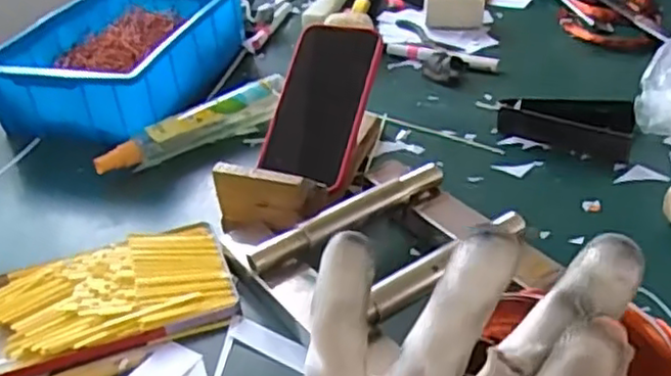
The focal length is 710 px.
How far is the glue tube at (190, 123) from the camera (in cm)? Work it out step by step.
Opposite edges: (95, 171), (280, 92)
Physical span ≈ 21.0 cm
Span in the image = sqrt((280 - 95)^2 + (171 - 92)^2) = 201 px
Distance = focal length * physical span / span in the image = 710 * 21.0 / 201 = 74.2 cm
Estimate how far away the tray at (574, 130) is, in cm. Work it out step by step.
Opposite edges: (496, 128), (633, 130)
Physical span ≈ 13.2 cm
Span in the image = sqrt((633 - 496)^2 + (130 - 128)^2) = 137 px
Distance = focal length * physical span / span in the image = 710 * 13.2 / 137 = 68.4 cm
